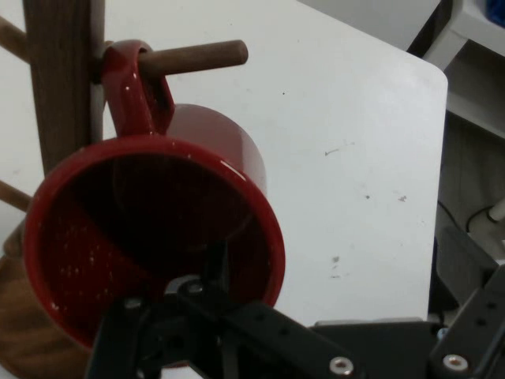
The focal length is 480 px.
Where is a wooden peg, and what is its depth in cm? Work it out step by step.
Position in the image: (194, 56)
Opposite edges: (140, 66), (248, 51)
Span in the image = sqrt((248 - 140)^2 + (66 - 51)^2) = 109 px
Physical span ≈ 4.2 cm
Distance from the camera = focal length * physical span / span in the image = 480 * 4.2 / 109 = 18.5 cm
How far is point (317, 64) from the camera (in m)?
0.66
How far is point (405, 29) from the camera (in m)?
1.08
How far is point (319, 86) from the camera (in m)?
0.63
